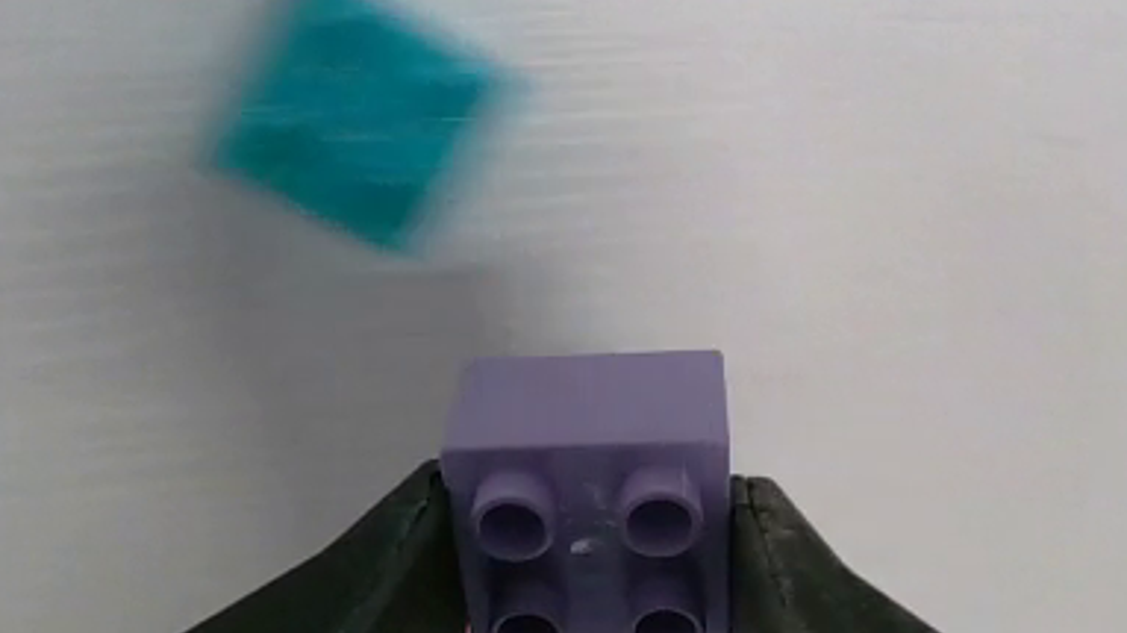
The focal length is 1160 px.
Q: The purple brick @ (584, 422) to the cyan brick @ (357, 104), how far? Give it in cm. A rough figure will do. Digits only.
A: 6
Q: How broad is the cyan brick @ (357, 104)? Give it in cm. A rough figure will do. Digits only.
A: 3
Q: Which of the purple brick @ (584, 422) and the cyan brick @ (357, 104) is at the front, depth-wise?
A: purple brick
